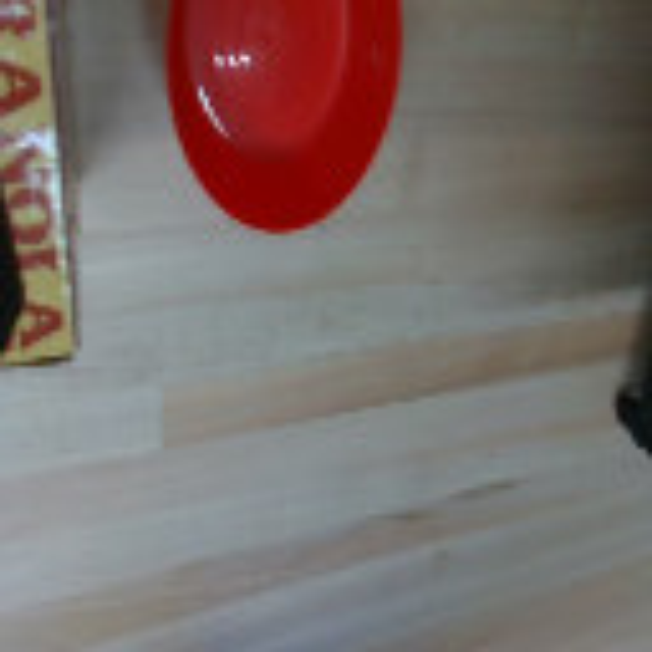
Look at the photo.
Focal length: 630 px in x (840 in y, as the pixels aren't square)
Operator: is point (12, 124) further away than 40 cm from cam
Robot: no
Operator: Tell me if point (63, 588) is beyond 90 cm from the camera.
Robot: no
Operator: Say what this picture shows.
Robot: It shows a glossy red dish and part of a yellow box with red letters on a light wooden surface, with dark shapes at the left and right edges.
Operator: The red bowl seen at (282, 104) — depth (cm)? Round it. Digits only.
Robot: 35
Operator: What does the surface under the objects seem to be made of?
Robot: It seems to be made of wood.
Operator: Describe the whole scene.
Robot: A shiny red dish sits on a pale wooden surface near the top of the view, with a yellow box with red lettering to its left. Dark objects poke in at the left and right edges, and the rest of the surface is mostly bare.
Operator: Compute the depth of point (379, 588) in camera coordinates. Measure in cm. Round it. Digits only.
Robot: 50
